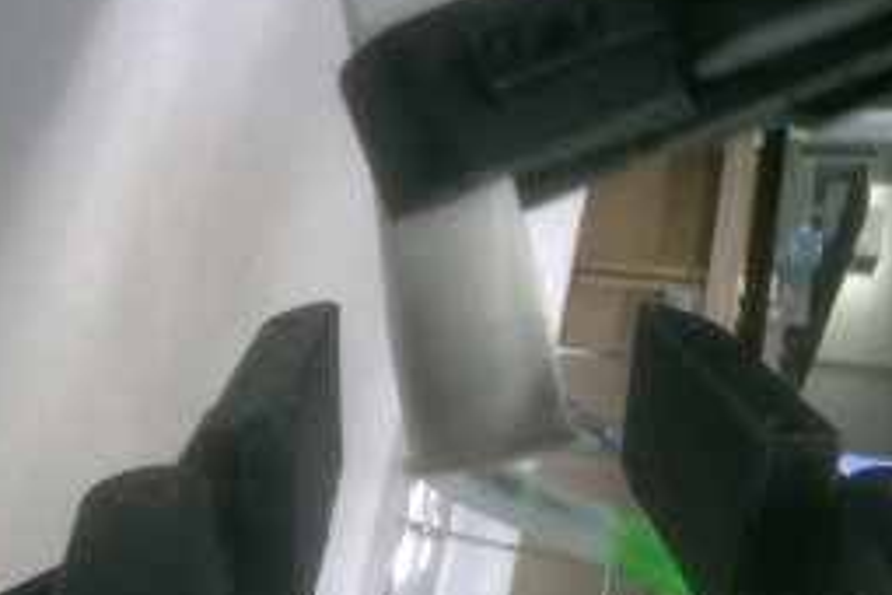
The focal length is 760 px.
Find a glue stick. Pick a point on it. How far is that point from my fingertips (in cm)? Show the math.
Where the fingertips would meet: pixel (475, 356), depth ≈ 11.2 cm
Glue stick: pixel (550, 512), depth ≈ 29.3 cm
Ahead = object depth - fingertip depth = 29.3 - 11.2 = 18.1 cm
Right of the fingertips ≈ 4.3 cm
Down from the fingertips ≈ 7.1 cm
Distance = sqrt(ahead^2 + right^2 + down^2) = sqrt(18.1^2 + 4.3^2 + 7.1^2) = 19.9 cm
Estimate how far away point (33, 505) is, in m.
0.147
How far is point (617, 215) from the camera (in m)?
1.704
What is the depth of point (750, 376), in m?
0.078
